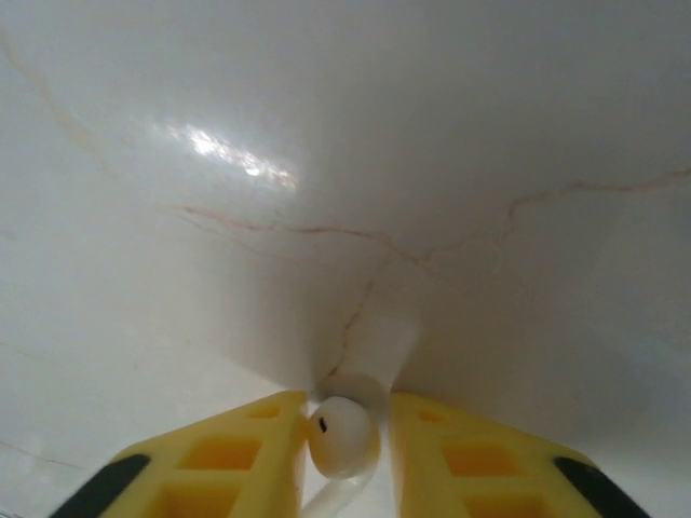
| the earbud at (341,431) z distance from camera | 8.5 centimetres |
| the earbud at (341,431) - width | 1.5 centimetres |
